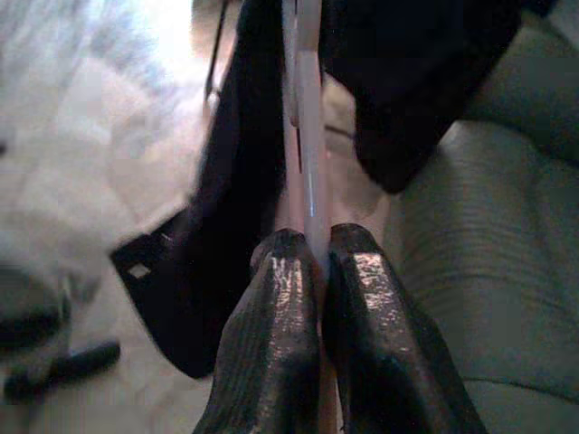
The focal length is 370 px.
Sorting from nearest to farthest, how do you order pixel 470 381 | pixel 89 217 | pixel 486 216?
pixel 470 381 → pixel 486 216 → pixel 89 217

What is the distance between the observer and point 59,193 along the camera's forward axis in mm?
881

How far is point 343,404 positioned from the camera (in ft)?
0.214

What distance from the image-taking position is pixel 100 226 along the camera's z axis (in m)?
0.859

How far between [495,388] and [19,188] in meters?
1.026

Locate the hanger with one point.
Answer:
[307, 136]

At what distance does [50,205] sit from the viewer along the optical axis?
2.827 feet

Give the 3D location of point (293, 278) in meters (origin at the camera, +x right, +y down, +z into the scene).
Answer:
(0.001, 0.012, 0.068)

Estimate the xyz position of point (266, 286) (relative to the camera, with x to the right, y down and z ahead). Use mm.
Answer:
(-4, 14, 67)

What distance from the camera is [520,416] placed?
416mm

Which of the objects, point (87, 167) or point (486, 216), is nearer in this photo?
point (486, 216)

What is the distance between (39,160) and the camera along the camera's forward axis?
0.918 m

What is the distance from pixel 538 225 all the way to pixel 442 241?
180 millimetres

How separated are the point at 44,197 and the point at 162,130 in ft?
1.166

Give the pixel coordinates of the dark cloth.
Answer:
(231, 198)

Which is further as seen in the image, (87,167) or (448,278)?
(87,167)

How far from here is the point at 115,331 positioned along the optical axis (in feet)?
2.477

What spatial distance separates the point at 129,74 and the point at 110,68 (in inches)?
2.48

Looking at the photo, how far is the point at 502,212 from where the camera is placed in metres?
0.592
